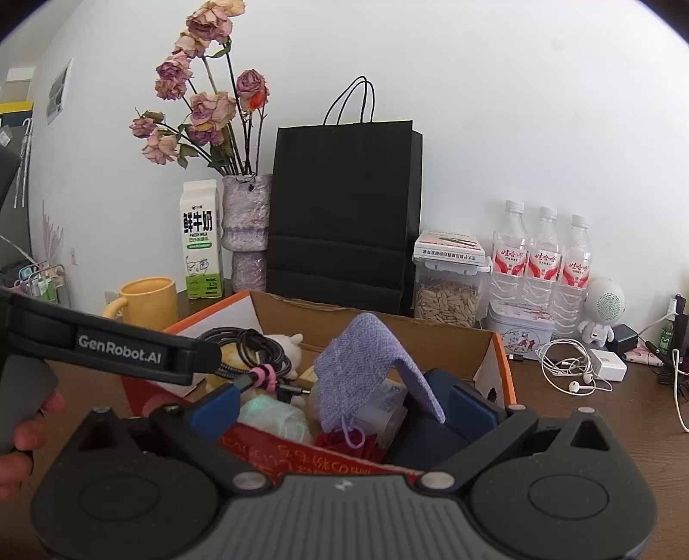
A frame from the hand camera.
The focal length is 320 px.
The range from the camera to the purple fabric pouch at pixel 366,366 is 8 inches.
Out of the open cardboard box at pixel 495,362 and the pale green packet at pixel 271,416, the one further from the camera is the open cardboard box.
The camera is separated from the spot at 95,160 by 35 inches.
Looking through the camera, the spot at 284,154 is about 20 inches away.
